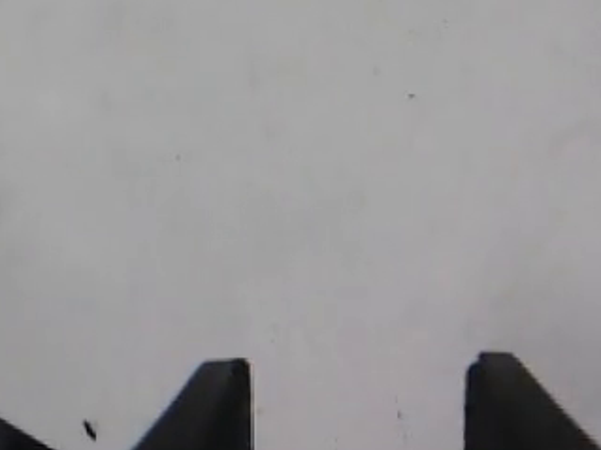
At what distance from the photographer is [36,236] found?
390 millimetres

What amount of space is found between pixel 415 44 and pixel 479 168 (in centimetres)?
5.4

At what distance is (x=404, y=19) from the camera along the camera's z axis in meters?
0.33

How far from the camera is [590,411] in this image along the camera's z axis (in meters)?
0.27

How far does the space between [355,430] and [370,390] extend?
0.01 m

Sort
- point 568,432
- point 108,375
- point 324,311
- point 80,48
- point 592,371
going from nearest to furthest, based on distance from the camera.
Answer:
point 568,432 < point 592,371 < point 324,311 < point 108,375 < point 80,48

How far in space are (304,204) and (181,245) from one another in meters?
0.05

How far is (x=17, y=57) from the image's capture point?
1.382 ft

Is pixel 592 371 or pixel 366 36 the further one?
pixel 366 36

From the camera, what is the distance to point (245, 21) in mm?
363

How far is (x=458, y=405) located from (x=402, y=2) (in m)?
0.14

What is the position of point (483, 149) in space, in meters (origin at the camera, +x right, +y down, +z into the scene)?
(0.060, -0.025, 0.302)

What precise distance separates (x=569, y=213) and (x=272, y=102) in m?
0.12

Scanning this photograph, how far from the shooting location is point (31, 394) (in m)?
0.37

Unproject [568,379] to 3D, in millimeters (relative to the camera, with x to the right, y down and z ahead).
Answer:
(78, 45, 273)

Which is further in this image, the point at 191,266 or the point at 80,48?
the point at 80,48

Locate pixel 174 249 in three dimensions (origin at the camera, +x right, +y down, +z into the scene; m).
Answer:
(-0.047, 0.009, 0.354)

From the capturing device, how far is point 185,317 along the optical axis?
0.34m

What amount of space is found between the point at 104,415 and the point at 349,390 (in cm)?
9.9

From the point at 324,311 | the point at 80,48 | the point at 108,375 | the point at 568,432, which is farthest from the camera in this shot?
the point at 80,48

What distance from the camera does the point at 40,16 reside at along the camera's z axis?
42.0cm

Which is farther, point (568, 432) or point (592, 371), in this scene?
point (592, 371)

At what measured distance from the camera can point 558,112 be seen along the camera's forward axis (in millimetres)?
292
